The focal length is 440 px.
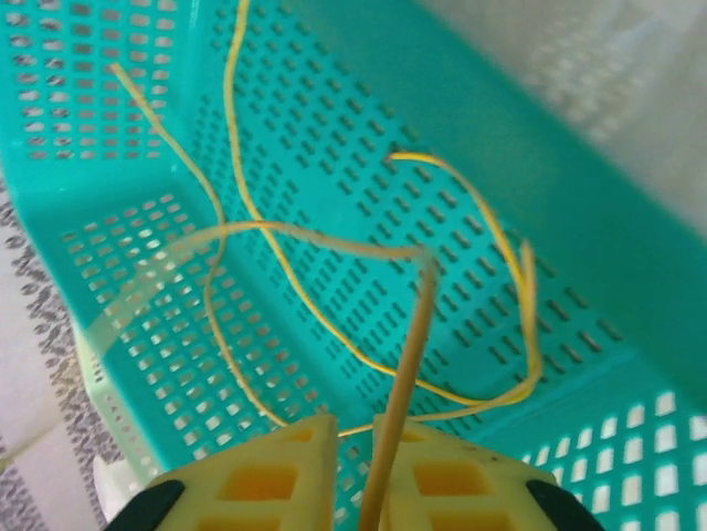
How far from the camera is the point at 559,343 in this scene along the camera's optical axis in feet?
0.54

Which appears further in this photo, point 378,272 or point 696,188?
point 378,272

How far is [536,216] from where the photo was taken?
15.0cm

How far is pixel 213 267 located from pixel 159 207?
6.5 centimetres

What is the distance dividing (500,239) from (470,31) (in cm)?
7.4

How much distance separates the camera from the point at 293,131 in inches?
8.91

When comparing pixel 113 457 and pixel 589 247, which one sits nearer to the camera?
pixel 589 247

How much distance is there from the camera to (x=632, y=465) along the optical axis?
0.12 meters

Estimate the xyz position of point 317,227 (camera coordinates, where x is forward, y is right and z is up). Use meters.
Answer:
(0.237, -0.020, 0.023)

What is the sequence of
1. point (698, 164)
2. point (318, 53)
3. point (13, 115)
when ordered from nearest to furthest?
1. point (698, 164)
2. point (318, 53)
3. point (13, 115)

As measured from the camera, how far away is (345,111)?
7.70 inches

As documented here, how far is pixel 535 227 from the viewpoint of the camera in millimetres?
152

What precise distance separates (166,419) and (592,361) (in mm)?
218

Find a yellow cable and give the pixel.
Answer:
[417,337]

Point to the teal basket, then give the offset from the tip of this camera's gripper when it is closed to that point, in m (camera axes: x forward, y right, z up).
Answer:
(619,333), offset (0.054, 0.090, 0.014)

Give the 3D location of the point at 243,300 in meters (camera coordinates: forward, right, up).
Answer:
(0.291, -0.074, -0.020)

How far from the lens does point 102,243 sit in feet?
0.94

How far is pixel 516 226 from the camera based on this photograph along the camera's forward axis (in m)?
0.16

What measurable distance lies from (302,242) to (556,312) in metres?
0.14
